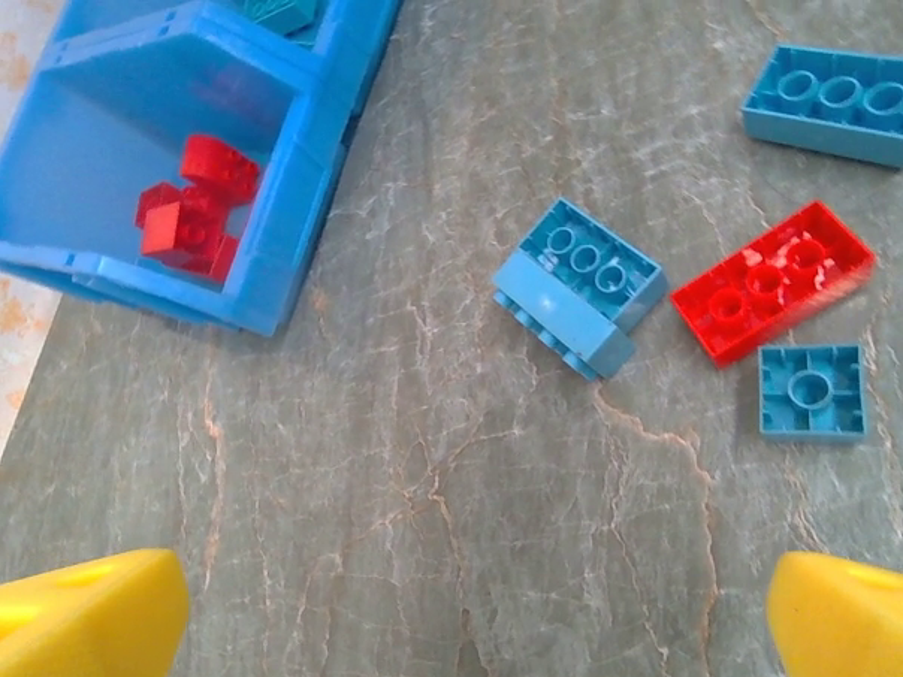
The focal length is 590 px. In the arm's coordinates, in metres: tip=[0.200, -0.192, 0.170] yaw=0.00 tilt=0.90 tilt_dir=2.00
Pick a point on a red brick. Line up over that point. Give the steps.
Red brick: pixel (772, 281)
Where the gripper would land: (676, 572)
Gap right in the image ≈ 0.052 m
Gap up in the image ≈ 0.105 m
Image right, in the arm's axes = (cos(yaw), sin(yaw)) = (cos(0.00), sin(0.00)) = (1.000, 0.000)
Image up, in the arm's axes = (-sin(yaw), cos(yaw)) = (0.000, 1.000)
Move = gap right × image right + gap up × image up = 0.052 × (1.000, 0.000) + 0.105 × (0.000, 1.000) = (0.052, 0.105) m
Target = tip + move = (0.200, -0.192) + (0.052, 0.105) = (0.252, -0.087) m
Length of the move = √(0.052² + 0.105²) = 0.117 m
Lined up to begin with (within 0.02 m)? 0.117 ≥ 0.02, so no
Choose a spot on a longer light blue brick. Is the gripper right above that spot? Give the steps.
Longer light blue brick: pixel (846, 102)
Where the gripper would land: (676, 572)
Gap right in the image ≈ 0.089 m
Gap up in the image ≈ 0.167 m
Image right, in the arm's axes = (cos(yaw), sin(yaw)) = (cos(0.00), sin(0.00)) = (1.000, 0.000)
Image up, in the arm's axes = (-sin(yaw), cos(yaw)) = (0.000, 1.000)
Move = gap right × image right + gap up × image up = 0.089 × (1.000, 0.000) + 0.167 × (0.000, 1.000) = (0.089, 0.167) m
Target = tip + move = (0.200, -0.192) + (0.089, 0.167) = (0.289, -0.025) m
Length of the move = √(0.089² + 0.167²) = 0.189 m
Lined up (within 0.02 m)? 0.189 ≥ 0.02, so no
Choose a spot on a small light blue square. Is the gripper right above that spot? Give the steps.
Small light blue square: pixel (809, 393)
Where the gripper would land: (676, 572)
Gap right in the image ≈ 0.057 m
Gap up in the image ≈ 0.060 m
Image right, in the arm's axes = (cos(yaw), sin(yaw)) = (cos(0.00), sin(0.00)) = (1.000, 0.000)
Image up, in the arm's axes = (-sin(yaw), cos(yaw)) = (0.000, 1.000)
Move = gap right × image right + gap up × image up = 0.057 × (1.000, 0.000) + 0.060 × (0.000, 1.000) = (0.057, 0.060) m
Target = tip + move = (0.200, -0.192) + (0.057, 0.060) = (0.257, -0.132) m
Length of the move = √(0.057² + 0.060²) = 0.083 m
Lined up (within 0.02 m)? 0.083 ≥ 0.02, so no
